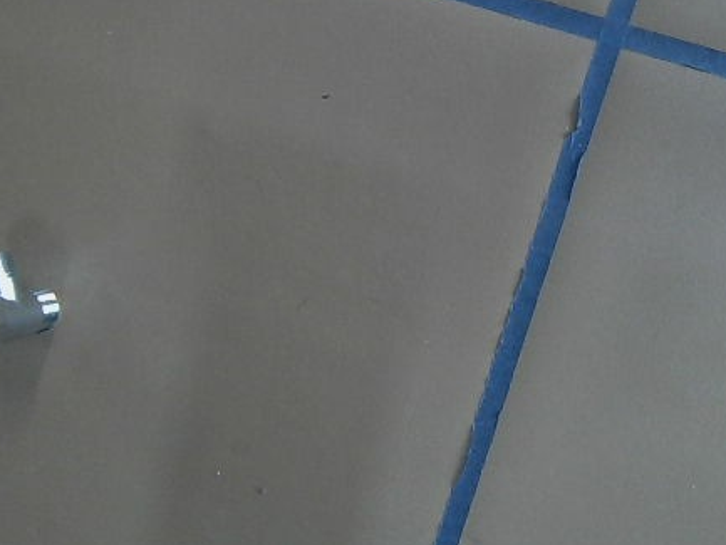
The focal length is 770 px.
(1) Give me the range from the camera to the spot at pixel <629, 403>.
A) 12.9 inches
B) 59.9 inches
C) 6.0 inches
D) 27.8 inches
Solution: A) 12.9 inches
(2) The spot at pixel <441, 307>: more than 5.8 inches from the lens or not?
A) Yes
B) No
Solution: A) Yes
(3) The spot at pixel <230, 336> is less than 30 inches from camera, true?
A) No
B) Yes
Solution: B) Yes
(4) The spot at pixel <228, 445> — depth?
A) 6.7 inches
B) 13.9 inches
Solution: B) 13.9 inches
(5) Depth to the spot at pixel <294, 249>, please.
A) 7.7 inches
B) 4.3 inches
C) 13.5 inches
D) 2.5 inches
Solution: C) 13.5 inches
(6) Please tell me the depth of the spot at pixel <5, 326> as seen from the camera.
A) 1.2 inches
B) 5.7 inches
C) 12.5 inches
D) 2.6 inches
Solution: C) 12.5 inches
